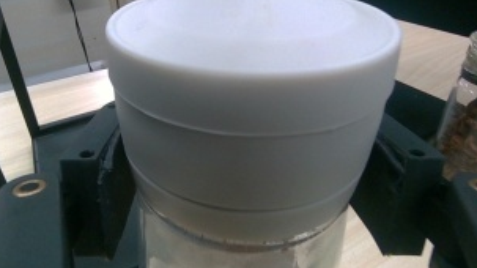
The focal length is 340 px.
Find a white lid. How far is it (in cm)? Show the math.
Pixel: (236, 51)
Opposite edges: (109, 59), (395, 59)
Apparent span = 395 - 109 = 286 px
Actual span: about 5.1 cm
Distance from the camera = focal length * actual span / apparent span = 340 * 5.1 / 286 = 6.1 cm
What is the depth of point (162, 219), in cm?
7.5
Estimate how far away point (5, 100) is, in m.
0.546
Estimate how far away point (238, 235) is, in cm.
6.9
